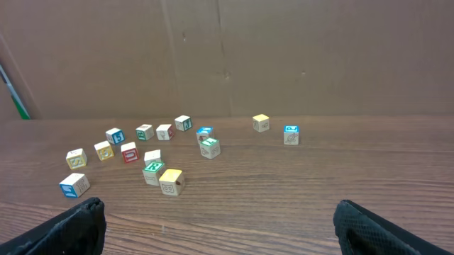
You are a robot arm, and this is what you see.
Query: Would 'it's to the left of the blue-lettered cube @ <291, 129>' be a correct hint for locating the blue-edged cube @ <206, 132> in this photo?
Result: yes
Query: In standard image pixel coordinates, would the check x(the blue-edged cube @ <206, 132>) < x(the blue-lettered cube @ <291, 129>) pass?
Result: yes
